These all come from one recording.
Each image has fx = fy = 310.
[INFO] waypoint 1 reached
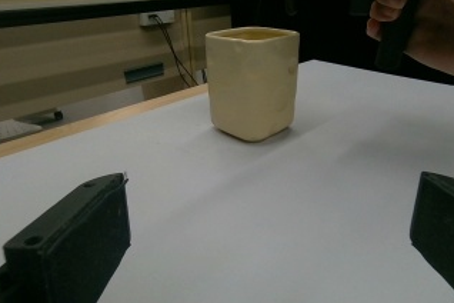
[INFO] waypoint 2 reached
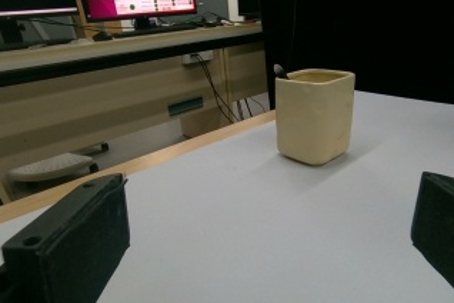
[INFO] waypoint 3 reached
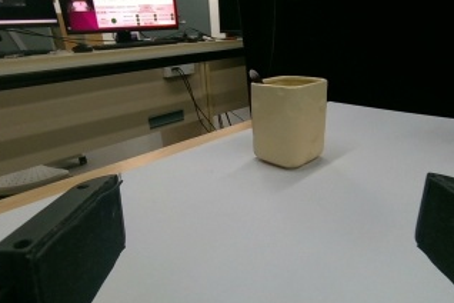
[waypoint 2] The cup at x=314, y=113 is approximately 97 millimeters in width.
